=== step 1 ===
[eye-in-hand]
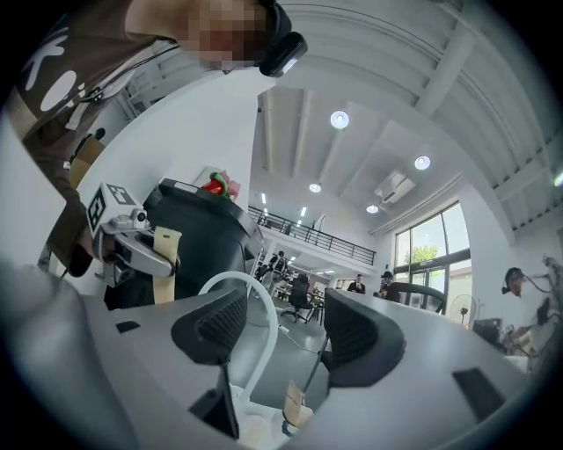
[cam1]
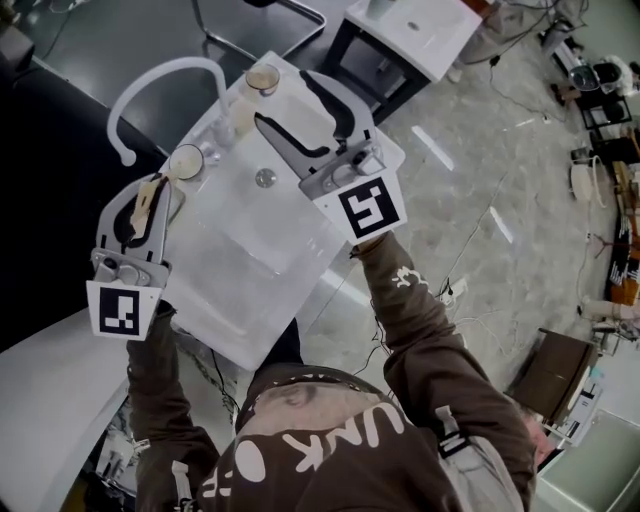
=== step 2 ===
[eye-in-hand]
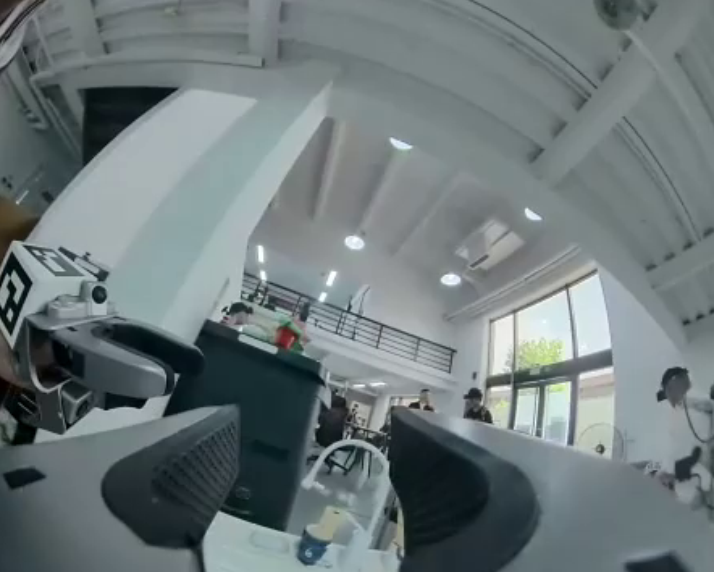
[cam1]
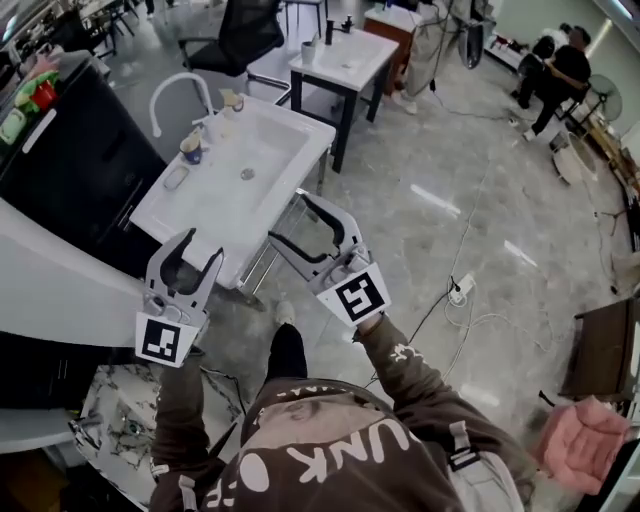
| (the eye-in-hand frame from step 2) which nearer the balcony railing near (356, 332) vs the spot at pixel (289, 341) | the spot at pixel (289, 341) |
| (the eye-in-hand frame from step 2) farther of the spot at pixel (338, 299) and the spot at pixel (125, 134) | the spot at pixel (338, 299) |
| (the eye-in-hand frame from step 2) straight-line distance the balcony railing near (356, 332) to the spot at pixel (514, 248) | 15.3 feet |
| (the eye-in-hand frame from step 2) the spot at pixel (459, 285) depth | 26.4 feet |
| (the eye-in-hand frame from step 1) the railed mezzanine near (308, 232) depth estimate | 21.4 feet |
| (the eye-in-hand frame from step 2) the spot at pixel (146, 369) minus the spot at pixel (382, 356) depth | -21.6 feet |
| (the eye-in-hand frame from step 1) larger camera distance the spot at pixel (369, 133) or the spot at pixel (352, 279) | the spot at pixel (352, 279) |
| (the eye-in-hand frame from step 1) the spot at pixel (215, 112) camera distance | 4.9 feet |
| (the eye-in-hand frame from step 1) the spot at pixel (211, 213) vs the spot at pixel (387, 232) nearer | the spot at pixel (211, 213) |
